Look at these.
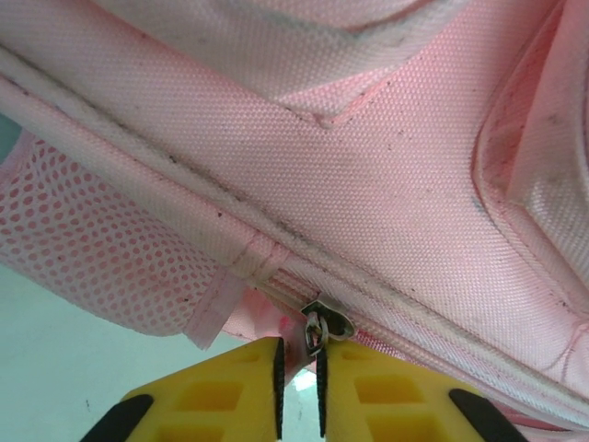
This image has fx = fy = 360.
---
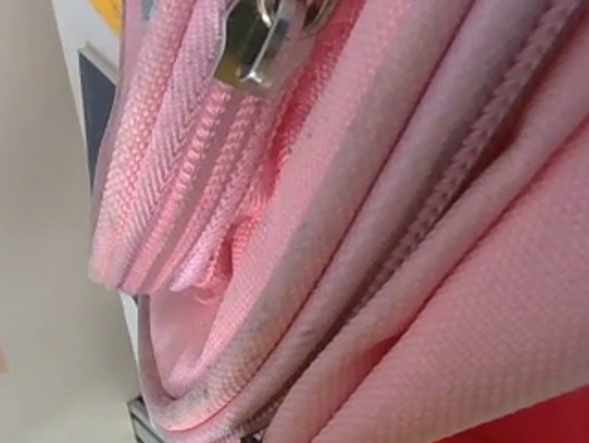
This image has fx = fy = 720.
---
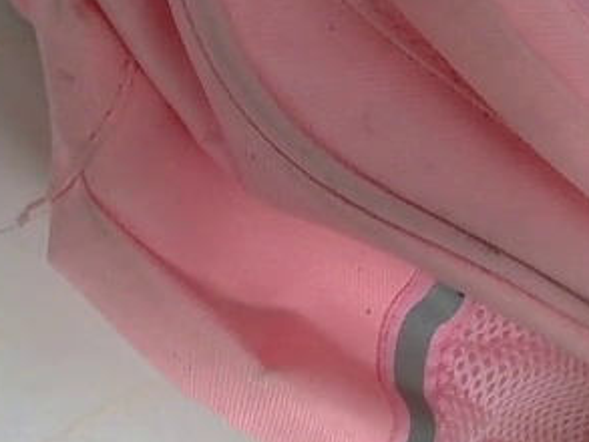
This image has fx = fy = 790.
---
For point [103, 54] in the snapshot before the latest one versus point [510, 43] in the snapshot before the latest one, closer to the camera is point [510, 43] in the snapshot before the latest one.
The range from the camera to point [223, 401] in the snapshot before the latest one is 9.3 centimetres.
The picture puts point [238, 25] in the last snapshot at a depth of 11.6 centimetres.
